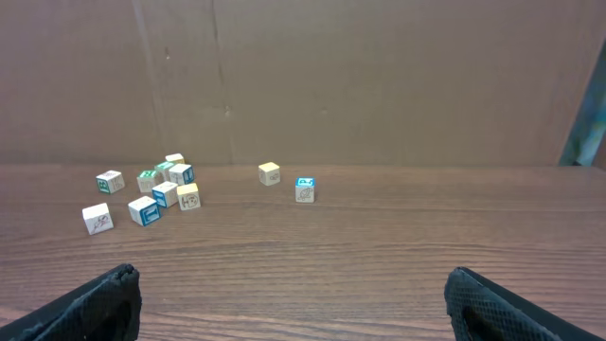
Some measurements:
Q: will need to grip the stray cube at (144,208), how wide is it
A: Side to side, the width of the stray cube at (144,208) is about 40 mm.
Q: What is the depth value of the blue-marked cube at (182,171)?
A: In camera coordinates, the blue-marked cube at (182,171) has a depth of 542 mm.
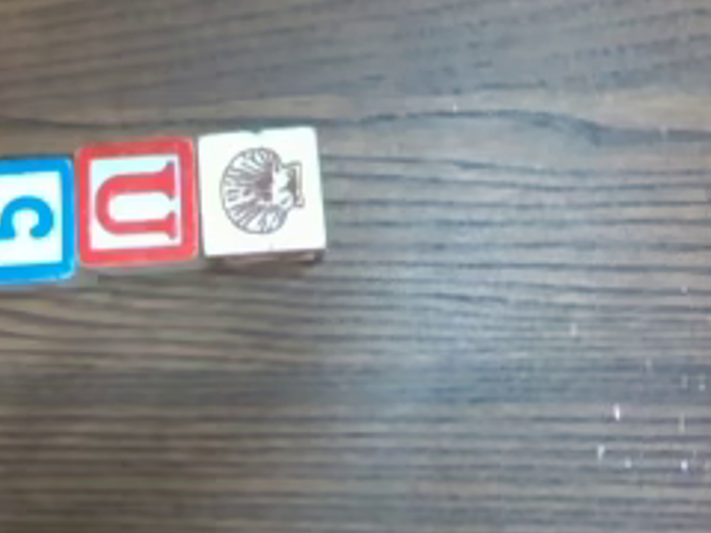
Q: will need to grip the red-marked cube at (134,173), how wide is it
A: Side to side, the width of the red-marked cube at (134,173) is about 29 mm.
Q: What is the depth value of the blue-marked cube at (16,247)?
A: In camera coordinates, the blue-marked cube at (16,247) has a depth of 235 mm.
